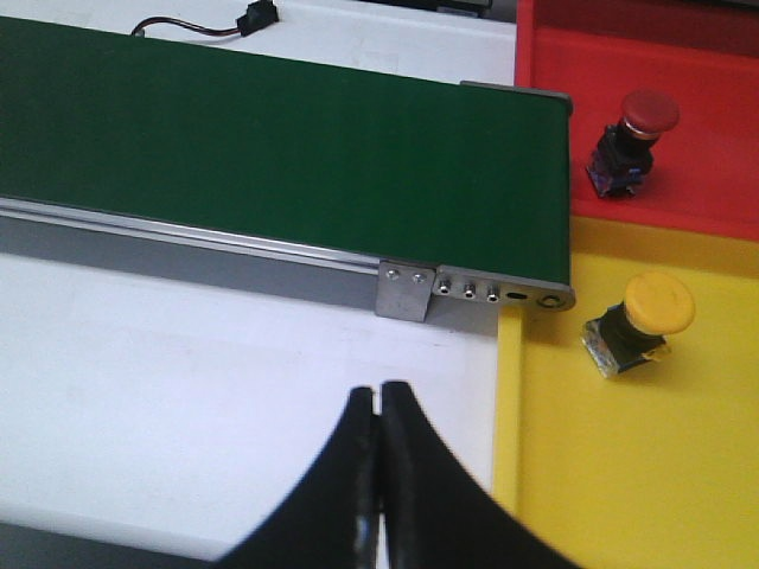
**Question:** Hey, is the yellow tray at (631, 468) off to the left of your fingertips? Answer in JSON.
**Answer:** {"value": false}

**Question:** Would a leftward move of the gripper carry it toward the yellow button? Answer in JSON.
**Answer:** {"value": false}

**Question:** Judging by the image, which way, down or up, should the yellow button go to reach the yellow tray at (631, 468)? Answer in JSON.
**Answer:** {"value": "down"}

